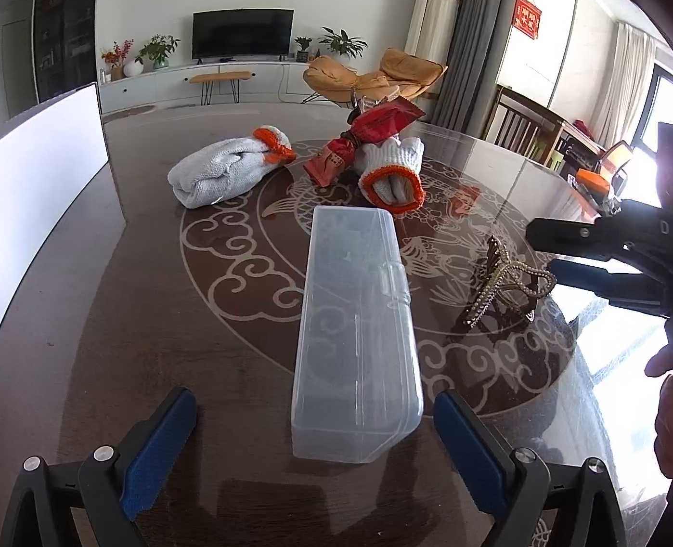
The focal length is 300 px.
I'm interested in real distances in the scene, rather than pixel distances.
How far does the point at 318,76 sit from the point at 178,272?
1831 mm

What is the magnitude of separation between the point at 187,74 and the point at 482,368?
2885mm

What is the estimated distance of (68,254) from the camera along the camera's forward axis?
14.7 cm

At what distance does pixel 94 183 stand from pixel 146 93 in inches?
107.46

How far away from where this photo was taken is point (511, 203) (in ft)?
1.077

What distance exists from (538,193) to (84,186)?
25.01 inches

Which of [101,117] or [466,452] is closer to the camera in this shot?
[466,452]

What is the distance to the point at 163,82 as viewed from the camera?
190.3 cm

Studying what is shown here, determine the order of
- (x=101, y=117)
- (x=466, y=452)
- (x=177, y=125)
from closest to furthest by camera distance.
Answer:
(x=466, y=452) → (x=177, y=125) → (x=101, y=117)

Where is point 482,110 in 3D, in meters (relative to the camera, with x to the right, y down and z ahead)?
(1.238, -1.403, 2.007)

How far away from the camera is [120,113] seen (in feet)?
6.096

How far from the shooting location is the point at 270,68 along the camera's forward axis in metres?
2.091

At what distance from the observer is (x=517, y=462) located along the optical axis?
0.060m

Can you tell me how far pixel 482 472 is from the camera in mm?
65

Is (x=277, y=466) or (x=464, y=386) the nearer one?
(x=277, y=466)

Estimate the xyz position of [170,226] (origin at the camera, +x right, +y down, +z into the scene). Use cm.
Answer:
(-11.4, -3.6, 18.1)

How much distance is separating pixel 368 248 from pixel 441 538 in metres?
0.122

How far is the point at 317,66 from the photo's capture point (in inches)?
65.85

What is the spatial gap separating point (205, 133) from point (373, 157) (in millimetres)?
227

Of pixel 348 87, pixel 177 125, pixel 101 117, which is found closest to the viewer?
pixel 177 125

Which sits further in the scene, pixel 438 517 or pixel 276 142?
pixel 276 142

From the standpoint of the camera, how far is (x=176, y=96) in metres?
2.027

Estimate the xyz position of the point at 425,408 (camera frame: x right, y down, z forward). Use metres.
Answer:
(0.043, 0.061, 0.124)
